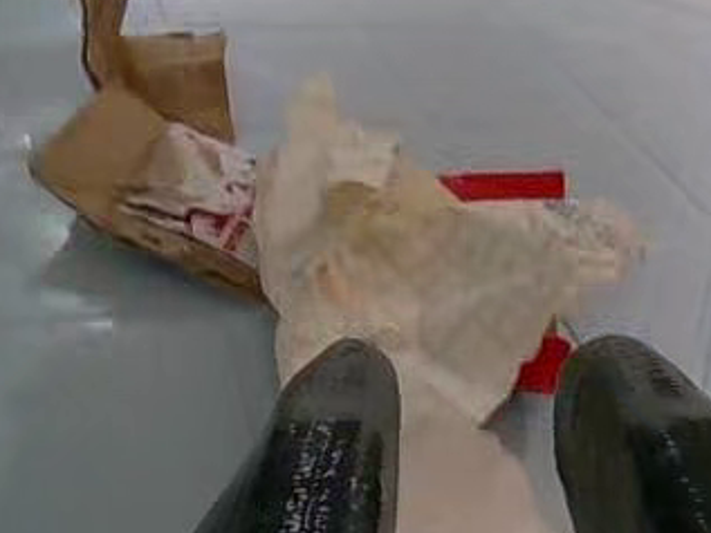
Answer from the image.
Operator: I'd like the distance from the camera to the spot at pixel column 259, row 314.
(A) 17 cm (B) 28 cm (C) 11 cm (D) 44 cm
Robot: B
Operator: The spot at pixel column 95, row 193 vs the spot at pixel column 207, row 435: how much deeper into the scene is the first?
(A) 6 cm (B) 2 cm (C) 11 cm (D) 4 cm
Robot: A
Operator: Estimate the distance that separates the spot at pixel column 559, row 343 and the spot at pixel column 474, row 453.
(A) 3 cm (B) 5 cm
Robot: B
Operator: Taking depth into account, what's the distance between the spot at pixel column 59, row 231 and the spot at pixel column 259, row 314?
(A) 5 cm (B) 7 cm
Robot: B
